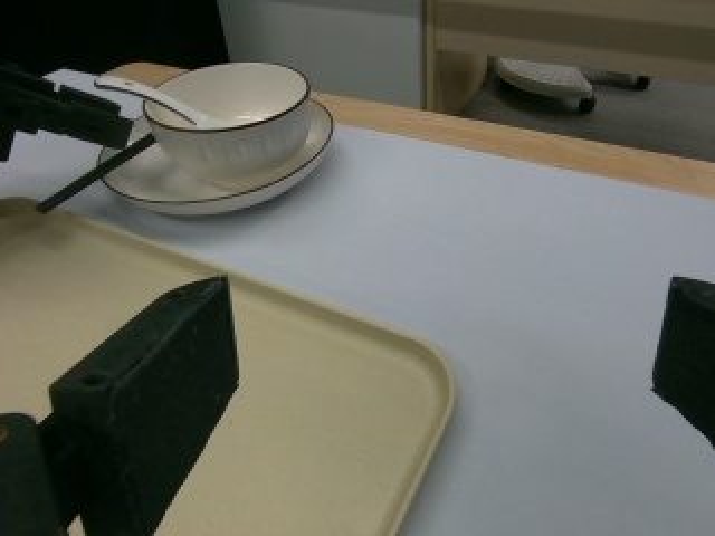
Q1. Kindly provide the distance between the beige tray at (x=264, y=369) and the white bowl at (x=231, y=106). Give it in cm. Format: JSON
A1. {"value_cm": 23.6}

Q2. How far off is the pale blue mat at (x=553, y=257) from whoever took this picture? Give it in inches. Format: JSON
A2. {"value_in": 11.8}

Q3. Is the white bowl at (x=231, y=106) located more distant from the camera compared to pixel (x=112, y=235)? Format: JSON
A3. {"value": true}

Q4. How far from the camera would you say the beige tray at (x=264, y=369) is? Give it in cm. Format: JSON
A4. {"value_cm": 25.6}

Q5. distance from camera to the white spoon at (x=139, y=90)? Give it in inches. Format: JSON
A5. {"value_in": 13.7}

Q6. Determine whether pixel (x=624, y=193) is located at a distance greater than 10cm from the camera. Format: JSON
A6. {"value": true}

